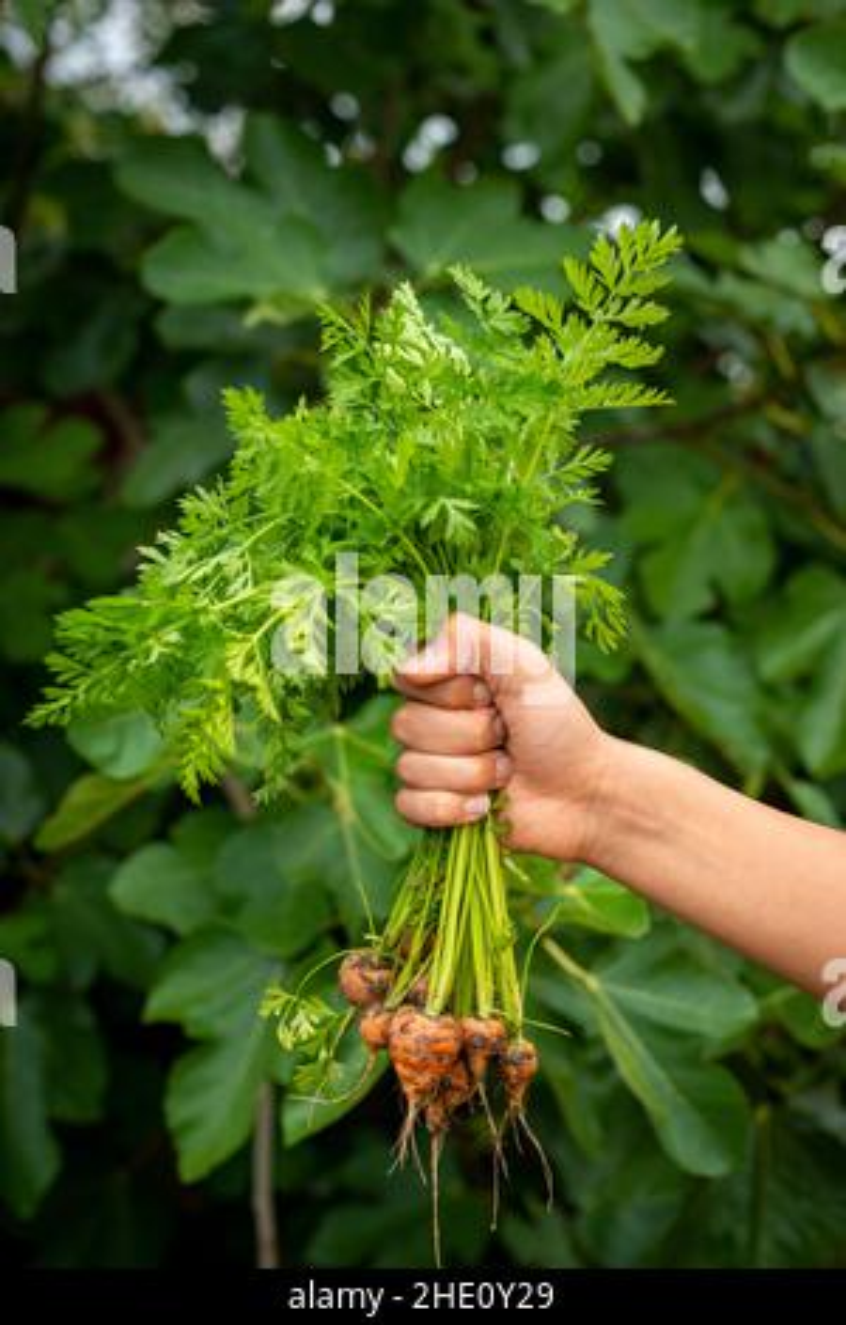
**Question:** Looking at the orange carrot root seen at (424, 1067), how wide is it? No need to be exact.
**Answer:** 3 cm

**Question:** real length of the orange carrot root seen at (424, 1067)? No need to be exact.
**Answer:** 7 cm

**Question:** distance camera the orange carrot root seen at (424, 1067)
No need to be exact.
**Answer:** 117 cm

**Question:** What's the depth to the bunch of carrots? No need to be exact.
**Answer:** 119 cm

